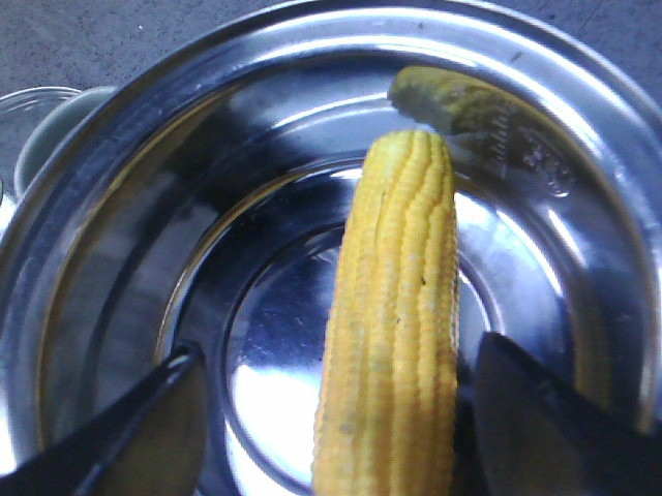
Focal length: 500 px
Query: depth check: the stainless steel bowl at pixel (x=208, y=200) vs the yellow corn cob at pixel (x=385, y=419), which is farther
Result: The stainless steel bowl.
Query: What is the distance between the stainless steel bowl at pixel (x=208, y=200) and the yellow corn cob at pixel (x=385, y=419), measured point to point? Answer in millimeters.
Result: 131 millimeters.
